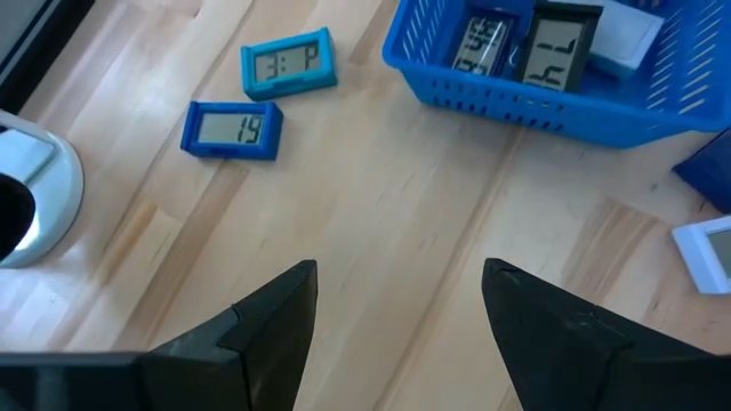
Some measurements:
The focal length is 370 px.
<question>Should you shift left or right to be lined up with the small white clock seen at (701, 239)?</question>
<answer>right</answer>
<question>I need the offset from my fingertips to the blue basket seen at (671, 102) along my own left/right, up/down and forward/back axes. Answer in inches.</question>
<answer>right 5.7 / up 1.7 / forward 3.9</answer>
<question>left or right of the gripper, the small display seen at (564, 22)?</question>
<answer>right</answer>
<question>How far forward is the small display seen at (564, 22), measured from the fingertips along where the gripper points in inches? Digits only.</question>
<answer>5.0</answer>
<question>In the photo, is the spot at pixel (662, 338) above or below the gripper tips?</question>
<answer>below</answer>
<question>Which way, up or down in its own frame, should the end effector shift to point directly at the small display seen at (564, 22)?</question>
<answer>up</answer>
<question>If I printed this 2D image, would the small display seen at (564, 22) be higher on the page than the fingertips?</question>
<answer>yes</answer>
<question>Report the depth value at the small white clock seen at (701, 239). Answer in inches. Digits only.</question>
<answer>7.1</answer>
